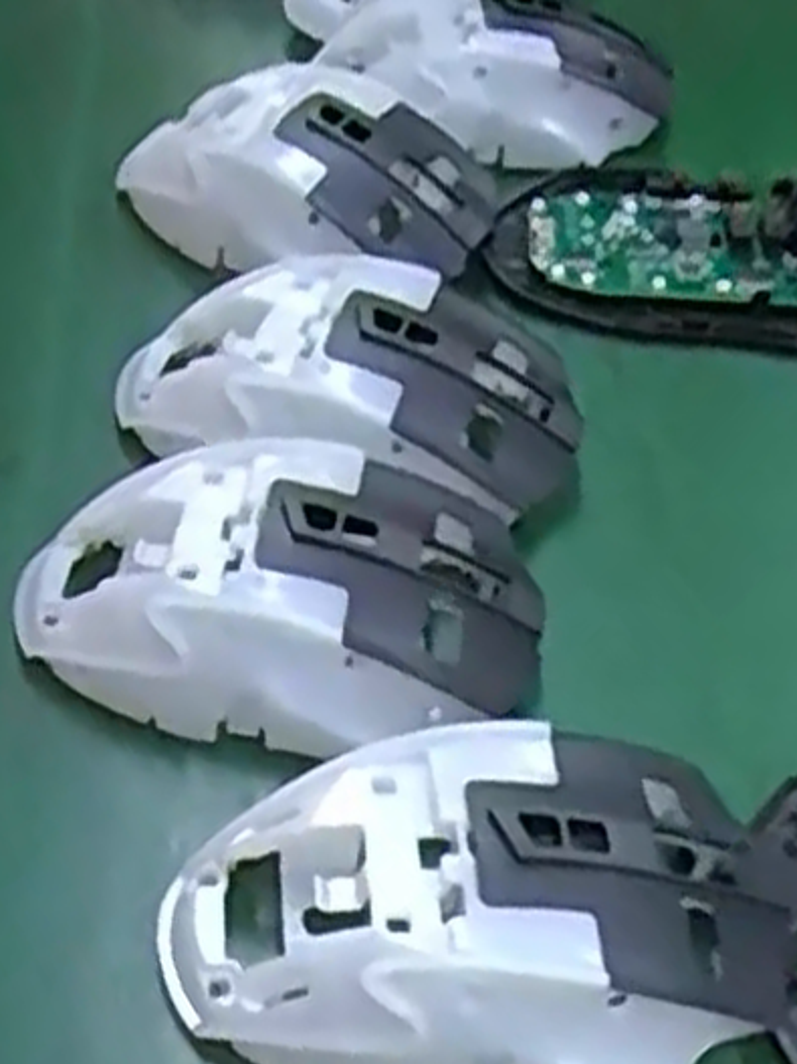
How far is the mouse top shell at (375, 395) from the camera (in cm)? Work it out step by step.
Edge pixels: (123, 366), (576, 450)
Actual size: about 11.4 cm
Size in pixels = sqrt((576 - 123)^2 + (450 - 366)^2) = 461 px
Focal length: about 1490 px
Depth = focal length * actual size / size in pixels = 1490 * 11.4 / 461 = 36.8 cm
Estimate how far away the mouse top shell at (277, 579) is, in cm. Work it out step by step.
Edge pixels: (26, 565), (541, 637)
Actual size: about 11.4 cm
Size in pixels = sqrt((541 - 26)^2 + (637 - 565)^2) = 520 px
Depth = focal length * actual size / size in pixels = 1490 * 11.4 / 520 = 32.7 cm
